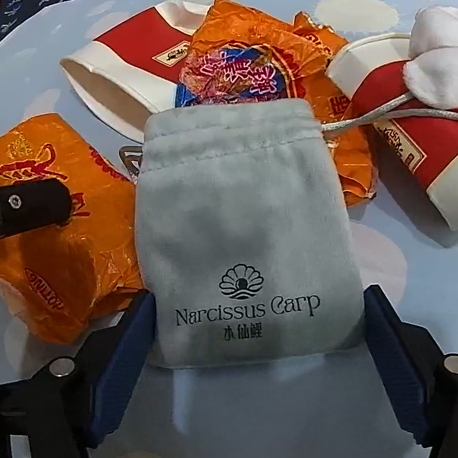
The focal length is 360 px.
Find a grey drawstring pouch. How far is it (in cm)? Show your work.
Pixel: (246, 222)
Endpoints: (136, 247), (349, 218)
Size in the image = √((349 - 136)² + (247 - 218)²) = 215 px
Actual size ≈ 7.2 cm
Depth = focal length × actual size / size in the image = 360 × 7.2 / 215 = 12.1 cm
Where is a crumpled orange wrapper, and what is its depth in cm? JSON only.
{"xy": [252, 61], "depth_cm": 15.4}
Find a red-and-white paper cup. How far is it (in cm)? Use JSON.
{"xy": [125, 73], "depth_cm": 15.6}
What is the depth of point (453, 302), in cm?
11.4
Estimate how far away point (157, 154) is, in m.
0.126
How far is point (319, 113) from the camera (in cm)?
15.2
